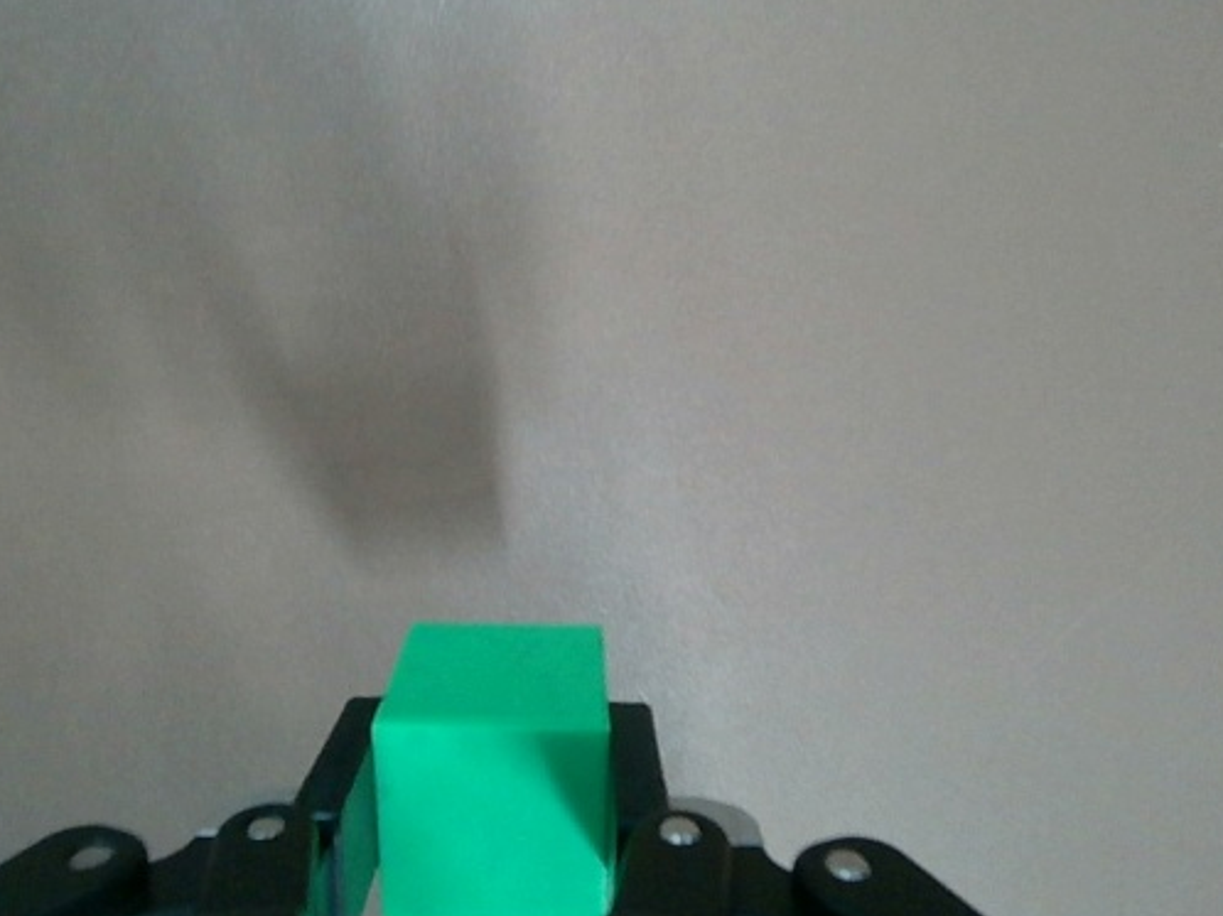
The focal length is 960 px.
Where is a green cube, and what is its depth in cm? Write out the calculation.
Position in the image: (492, 720)
Opposite edges: (376, 774), (607, 774)
Span in the image = 607 - 376 = 231 px
Physical span: about 3.2 cm
Distance from the camera = focal length * physical span / span in the image = 960 * 3.2 / 231 = 13.3 cm
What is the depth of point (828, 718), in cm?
24.7
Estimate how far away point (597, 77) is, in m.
0.198
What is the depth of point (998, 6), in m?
0.208
